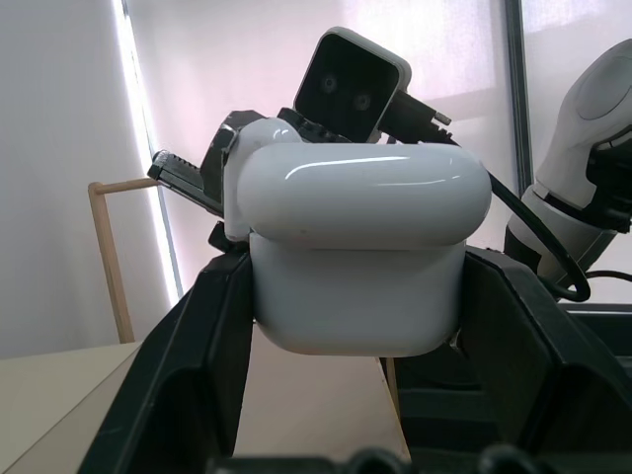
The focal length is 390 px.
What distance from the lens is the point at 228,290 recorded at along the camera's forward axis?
0.075m

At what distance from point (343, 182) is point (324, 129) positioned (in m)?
0.109

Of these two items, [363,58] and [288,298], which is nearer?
[288,298]

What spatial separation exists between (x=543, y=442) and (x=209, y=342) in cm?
6.0

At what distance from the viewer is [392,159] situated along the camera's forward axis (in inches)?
2.94

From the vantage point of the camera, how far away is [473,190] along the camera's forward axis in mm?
74

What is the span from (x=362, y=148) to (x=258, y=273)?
0.037 meters

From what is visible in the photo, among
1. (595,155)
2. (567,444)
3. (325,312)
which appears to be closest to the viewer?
(567,444)

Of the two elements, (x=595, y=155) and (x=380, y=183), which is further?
(x=595, y=155)

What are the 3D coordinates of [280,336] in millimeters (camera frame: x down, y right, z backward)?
(22, -8, -90)

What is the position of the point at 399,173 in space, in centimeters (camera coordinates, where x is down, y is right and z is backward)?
(-1.3, 1.6, -7.4)

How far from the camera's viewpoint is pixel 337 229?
0.252 ft

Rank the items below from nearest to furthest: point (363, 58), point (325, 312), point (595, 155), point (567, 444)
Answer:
point (567, 444)
point (325, 312)
point (363, 58)
point (595, 155)

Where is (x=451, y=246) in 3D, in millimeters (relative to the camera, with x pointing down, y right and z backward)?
(1, 30, -84)

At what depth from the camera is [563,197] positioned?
0.848 feet

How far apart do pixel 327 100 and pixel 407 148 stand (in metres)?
0.110

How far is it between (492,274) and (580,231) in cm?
23.0

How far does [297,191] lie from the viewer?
0.243 feet

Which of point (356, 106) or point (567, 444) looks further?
point (356, 106)

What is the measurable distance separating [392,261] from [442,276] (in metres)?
0.011

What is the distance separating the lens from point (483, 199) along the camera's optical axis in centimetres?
7.6

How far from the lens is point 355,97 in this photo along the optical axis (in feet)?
0.573

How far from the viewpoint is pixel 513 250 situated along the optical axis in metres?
0.293
